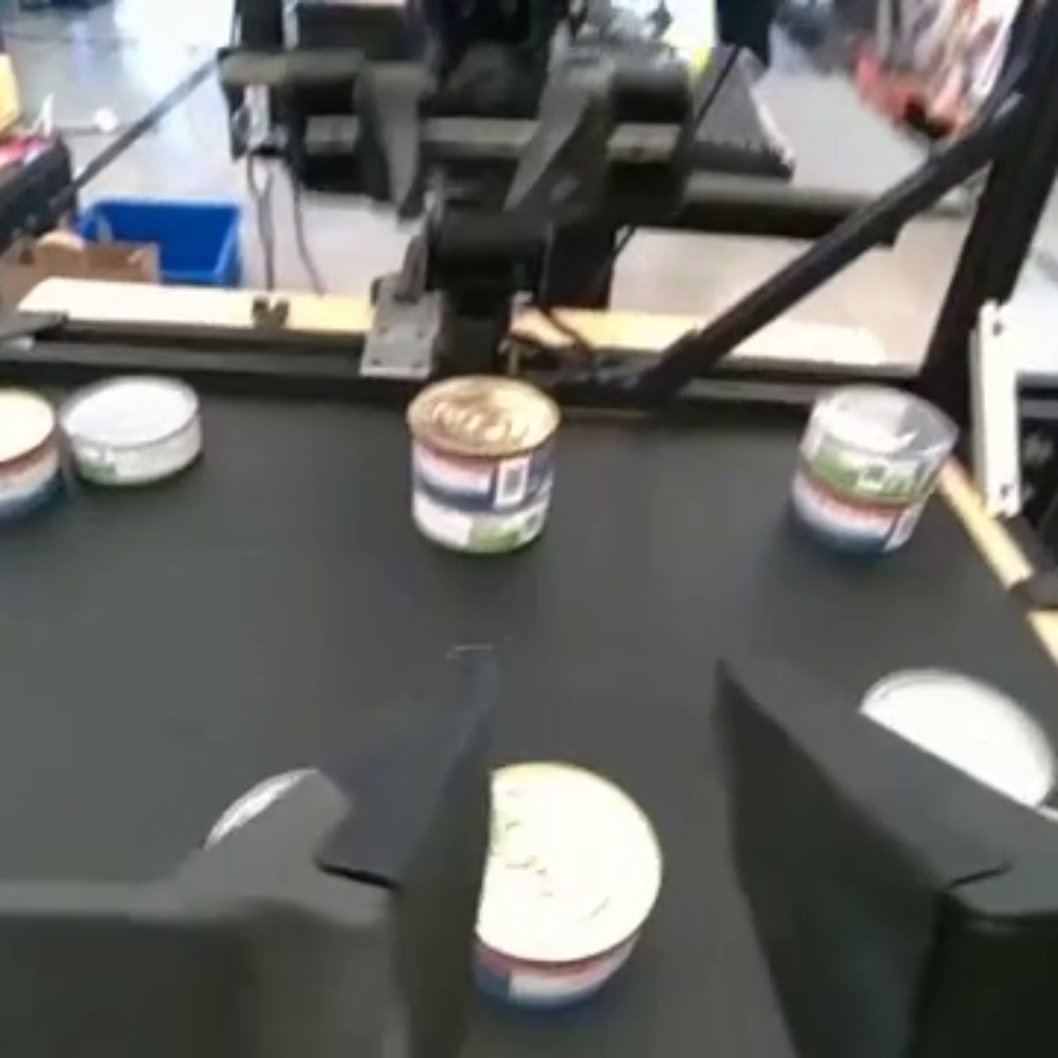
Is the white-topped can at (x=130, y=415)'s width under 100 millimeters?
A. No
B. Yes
B. Yes
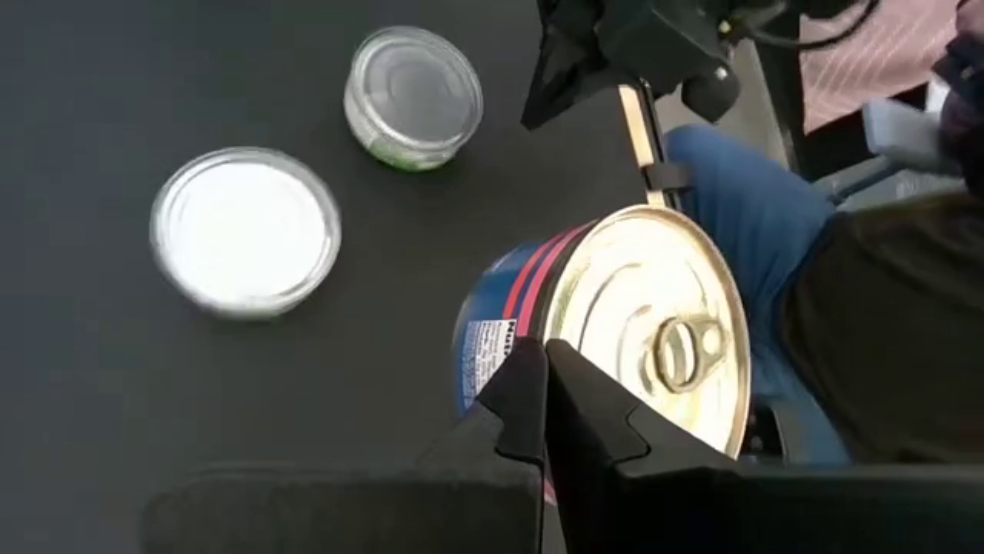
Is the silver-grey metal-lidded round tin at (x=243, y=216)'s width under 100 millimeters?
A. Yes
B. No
A. Yes
